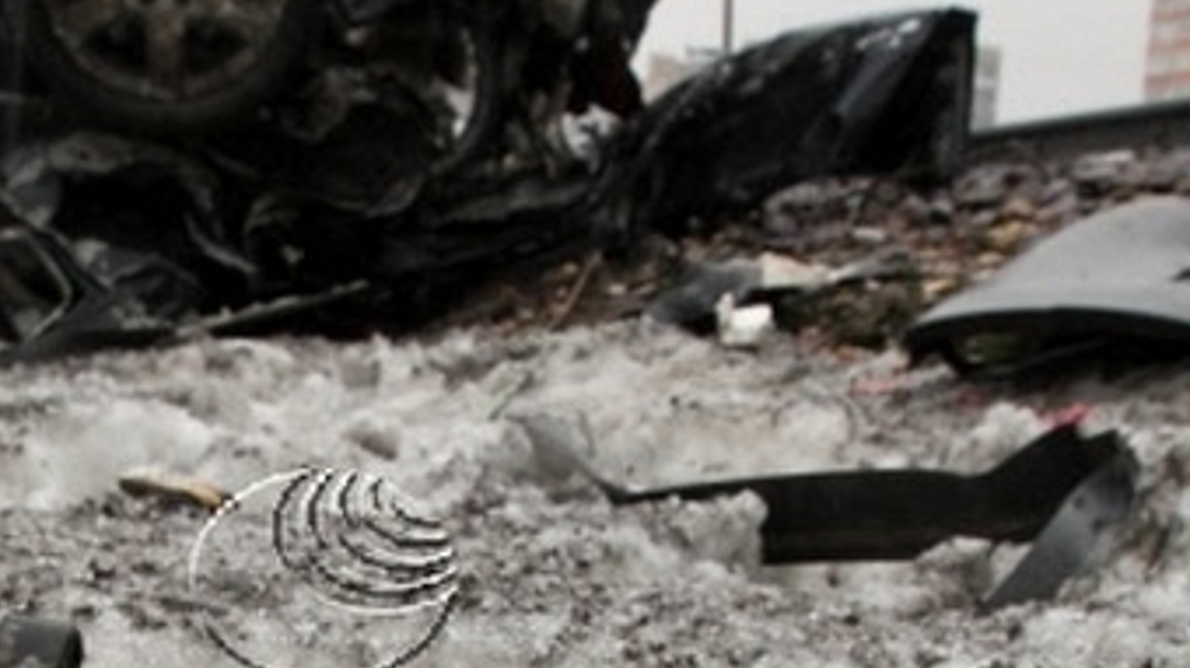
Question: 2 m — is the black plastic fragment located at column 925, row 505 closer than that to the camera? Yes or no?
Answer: No

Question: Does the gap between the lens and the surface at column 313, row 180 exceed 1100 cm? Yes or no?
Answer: No

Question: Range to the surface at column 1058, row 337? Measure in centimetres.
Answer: Its depth is about 329.7 cm.

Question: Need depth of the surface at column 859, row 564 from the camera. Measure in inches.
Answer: I'd say 101.3 in.

